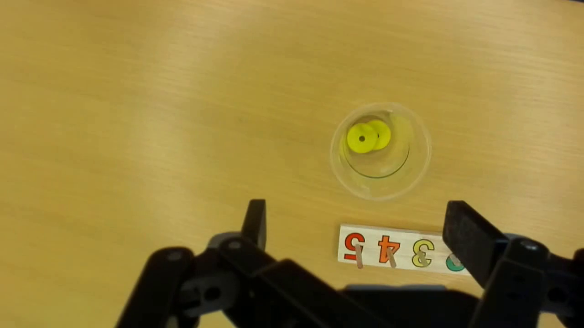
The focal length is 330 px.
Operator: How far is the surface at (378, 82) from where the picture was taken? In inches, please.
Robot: 16.1 inches
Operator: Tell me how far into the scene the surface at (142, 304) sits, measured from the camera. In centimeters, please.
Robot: 8.7 centimeters
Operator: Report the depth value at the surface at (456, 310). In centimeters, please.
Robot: 8.8 centimeters
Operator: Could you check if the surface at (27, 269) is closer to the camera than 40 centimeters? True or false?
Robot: False
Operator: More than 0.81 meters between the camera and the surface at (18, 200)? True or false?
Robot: False
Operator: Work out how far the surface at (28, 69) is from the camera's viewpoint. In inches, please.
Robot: 18.6 inches
